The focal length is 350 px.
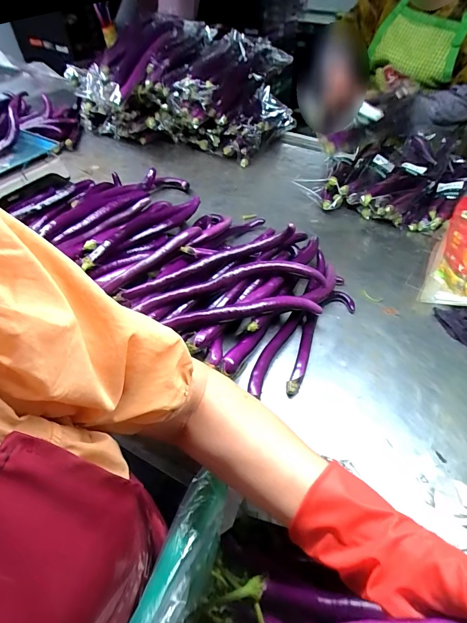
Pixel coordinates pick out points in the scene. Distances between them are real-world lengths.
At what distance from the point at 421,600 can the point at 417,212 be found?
34.09 inches

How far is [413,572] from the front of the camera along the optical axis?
8.84 inches

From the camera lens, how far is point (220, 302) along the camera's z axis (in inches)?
25.59

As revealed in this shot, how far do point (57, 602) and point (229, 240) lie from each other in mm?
740

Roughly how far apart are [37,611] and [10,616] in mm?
15

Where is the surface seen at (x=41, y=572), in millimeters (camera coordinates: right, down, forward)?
(-102, 138, 183)

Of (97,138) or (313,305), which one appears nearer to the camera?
(313,305)

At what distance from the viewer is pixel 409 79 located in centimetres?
100.2

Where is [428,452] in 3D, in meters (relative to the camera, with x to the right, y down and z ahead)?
(0.289, 0.209, 0.512)

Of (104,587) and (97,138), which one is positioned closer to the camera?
(104,587)

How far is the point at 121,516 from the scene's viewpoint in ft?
0.744

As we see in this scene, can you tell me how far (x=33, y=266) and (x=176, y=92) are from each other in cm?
102.2

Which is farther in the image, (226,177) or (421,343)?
(226,177)

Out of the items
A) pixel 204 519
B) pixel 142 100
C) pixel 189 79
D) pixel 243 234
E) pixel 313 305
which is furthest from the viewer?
pixel 142 100

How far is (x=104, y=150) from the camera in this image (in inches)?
45.67

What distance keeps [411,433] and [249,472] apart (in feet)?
1.178

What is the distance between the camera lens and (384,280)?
76.4 cm

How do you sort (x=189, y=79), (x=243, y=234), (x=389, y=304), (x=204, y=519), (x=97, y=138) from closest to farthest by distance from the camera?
1. (x=204, y=519)
2. (x=389, y=304)
3. (x=243, y=234)
4. (x=189, y=79)
5. (x=97, y=138)

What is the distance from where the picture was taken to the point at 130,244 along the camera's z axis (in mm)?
744

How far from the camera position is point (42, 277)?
7.92 inches

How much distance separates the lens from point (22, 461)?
0.596 feet

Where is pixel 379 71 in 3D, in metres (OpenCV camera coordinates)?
(0.455, -0.748, 1.078)

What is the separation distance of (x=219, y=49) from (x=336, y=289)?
3.098 ft
